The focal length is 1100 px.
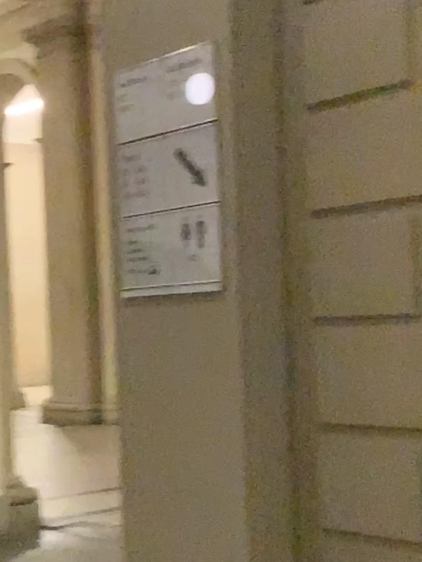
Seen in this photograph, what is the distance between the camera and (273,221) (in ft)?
9.96

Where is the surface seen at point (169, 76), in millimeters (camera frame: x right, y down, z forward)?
(-119, -572, 3128)

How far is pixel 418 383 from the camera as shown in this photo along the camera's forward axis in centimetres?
277

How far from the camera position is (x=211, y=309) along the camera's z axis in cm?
317

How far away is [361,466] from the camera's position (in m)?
2.89

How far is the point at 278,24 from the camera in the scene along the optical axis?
3.07 meters

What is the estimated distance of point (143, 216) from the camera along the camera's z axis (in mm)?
3142

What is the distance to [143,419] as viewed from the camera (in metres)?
3.16

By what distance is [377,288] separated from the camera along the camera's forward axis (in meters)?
2.85

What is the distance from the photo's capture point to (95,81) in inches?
131

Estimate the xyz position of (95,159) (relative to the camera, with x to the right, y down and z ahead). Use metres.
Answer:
(-0.37, -0.39, 3.53)
